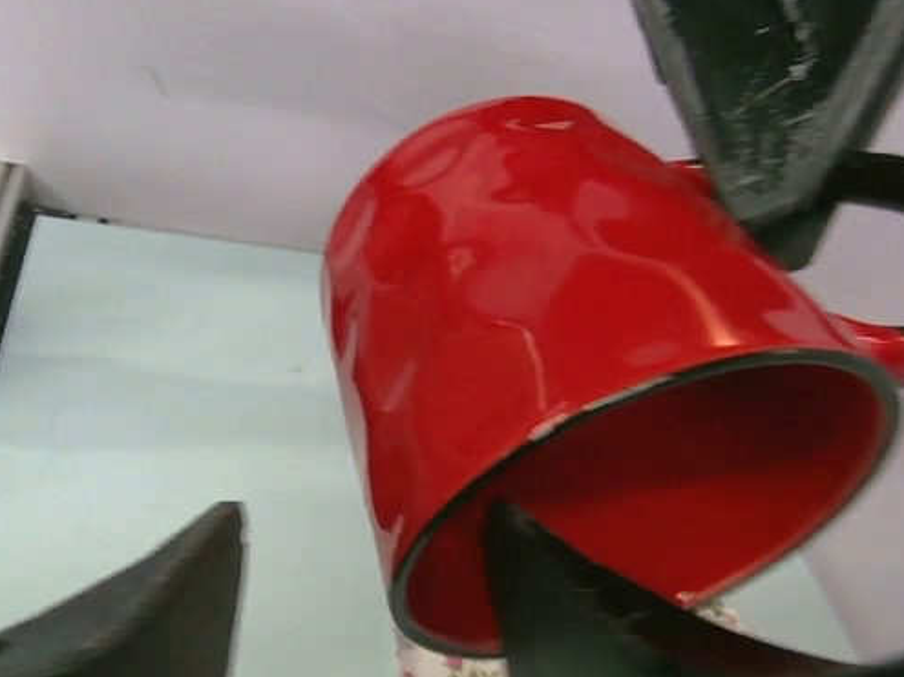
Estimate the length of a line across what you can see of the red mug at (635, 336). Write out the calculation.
Actual size ≈ 10.2 cm
Edges: (577, 104), (701, 600)
Apparent size = √((701 − 577)² + (600 − 104)²) = 511 px
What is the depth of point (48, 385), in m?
0.55
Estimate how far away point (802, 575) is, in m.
0.63
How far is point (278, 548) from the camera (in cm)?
51.5
